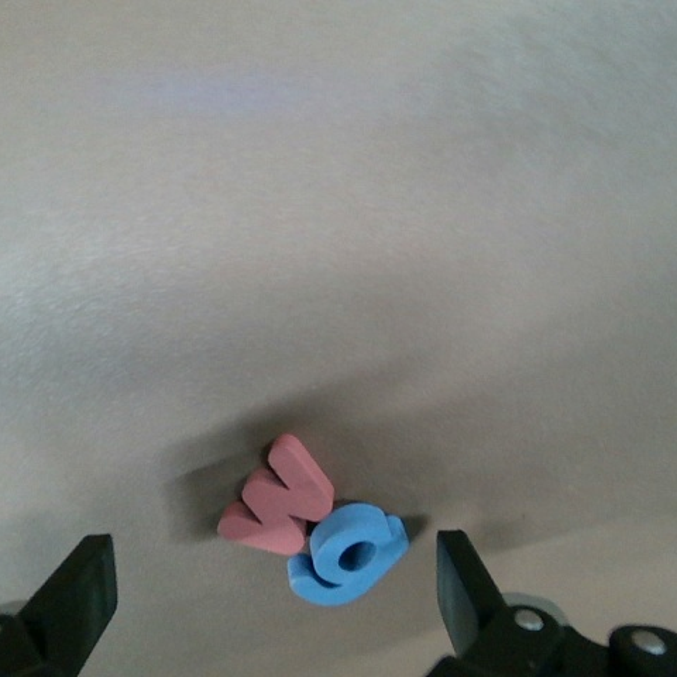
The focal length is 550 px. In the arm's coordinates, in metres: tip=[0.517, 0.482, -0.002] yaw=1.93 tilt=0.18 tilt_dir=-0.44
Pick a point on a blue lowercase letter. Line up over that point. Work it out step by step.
Blue lowercase letter: pixel (346, 557)
Going straight down, the gripper lands at: (277, 539)
Offset right in the image ≈ 0.021 m
Offset up in the image ≈ -0.004 m
Image right, in the arm's axes = (cos(yaw), sin(yaw)) = (cos(1.93), sin(1.93)) = (-0.352, 0.936)
Image up, in the arm's axes = (-sin(yaw), cos(yaw)) = (-0.936, -0.352)
Move = offset right · image right + offset up · image up = 0.021 · (-0.352, 0.936) + (-0.004) · (-0.936, -0.352) = (-0.004, 0.021) m
Goal = tip + move = (0.517, 0.482) + (-0.004, 0.021) = (0.513, 0.503) m
Distance to move = √((-0.004)² + 0.021²) = 0.021 m
Lined up already (within 0.02 m)? 0.021 ≥ 0.02, so no
